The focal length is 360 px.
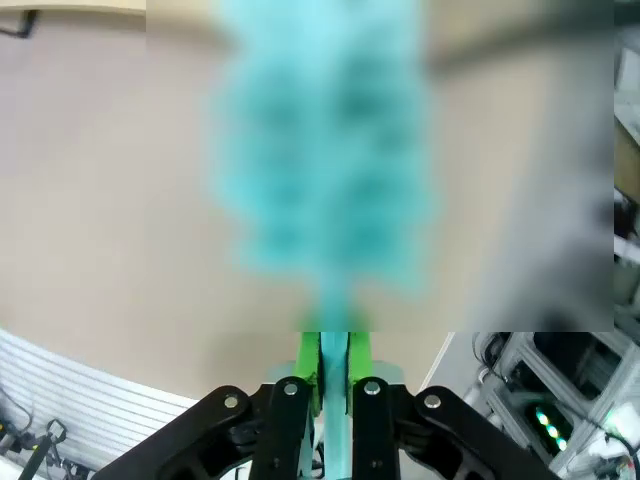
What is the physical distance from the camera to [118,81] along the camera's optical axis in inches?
11.80

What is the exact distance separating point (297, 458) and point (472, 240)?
14.16 inches

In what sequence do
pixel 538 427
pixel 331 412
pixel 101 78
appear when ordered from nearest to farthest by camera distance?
pixel 331 412
pixel 101 78
pixel 538 427

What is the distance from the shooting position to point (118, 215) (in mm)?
343

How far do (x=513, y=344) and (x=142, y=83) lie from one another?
1602mm

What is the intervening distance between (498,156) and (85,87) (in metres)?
0.448

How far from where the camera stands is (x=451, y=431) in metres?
0.082

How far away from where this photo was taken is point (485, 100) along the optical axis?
329 millimetres

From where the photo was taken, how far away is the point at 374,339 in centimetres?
41.2

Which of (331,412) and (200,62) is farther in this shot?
(200,62)

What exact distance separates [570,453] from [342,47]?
1.331m

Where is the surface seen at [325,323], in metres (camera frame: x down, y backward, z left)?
(0.026, -0.121, -0.002)

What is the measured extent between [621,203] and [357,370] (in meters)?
1.758

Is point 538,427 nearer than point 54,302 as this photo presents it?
No

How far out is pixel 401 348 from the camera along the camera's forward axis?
42.0cm

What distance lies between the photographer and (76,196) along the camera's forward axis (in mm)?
331

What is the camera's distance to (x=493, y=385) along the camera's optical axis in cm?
139.9

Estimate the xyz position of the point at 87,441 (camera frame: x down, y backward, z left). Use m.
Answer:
(0.446, -0.619, 0.531)

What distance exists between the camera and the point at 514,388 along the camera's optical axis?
133.3cm

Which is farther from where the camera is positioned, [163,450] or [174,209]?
[174,209]

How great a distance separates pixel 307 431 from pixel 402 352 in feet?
1.184

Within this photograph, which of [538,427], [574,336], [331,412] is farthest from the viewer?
[574,336]

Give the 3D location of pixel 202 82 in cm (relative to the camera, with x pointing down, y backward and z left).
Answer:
(-15.7, -31.0, 11.2)
